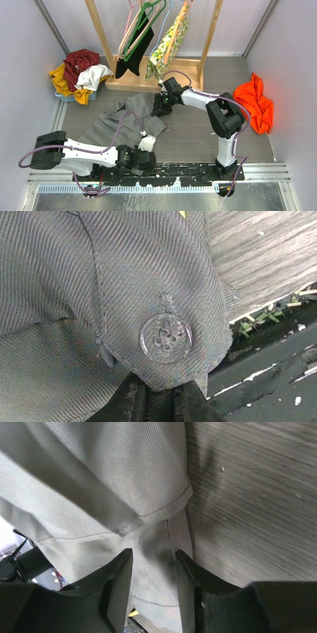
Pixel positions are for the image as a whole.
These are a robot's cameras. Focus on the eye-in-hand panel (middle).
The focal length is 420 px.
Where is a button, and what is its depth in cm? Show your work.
Position in the image: (164, 339)
Opposite edges: (142, 346), (189, 330)
Span in pixels = sqrt((189 - 142)^2 + (346 - 330)^2) = 50 px
True span: about 1.6 cm
Distance = focal length * true span / span in pixels = 420 * 1.6 / 50 = 13.4 cm
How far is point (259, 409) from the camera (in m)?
0.165
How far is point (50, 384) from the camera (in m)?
0.147
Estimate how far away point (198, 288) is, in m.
0.132
